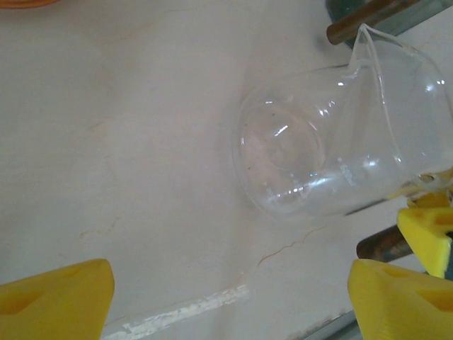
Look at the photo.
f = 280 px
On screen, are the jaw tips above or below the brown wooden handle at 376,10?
below
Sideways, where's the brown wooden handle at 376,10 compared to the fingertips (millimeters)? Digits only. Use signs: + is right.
117
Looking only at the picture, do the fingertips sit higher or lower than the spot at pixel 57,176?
lower
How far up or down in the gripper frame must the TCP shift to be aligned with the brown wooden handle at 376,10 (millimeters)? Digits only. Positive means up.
91
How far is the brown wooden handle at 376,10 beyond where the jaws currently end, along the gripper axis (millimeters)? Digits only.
186
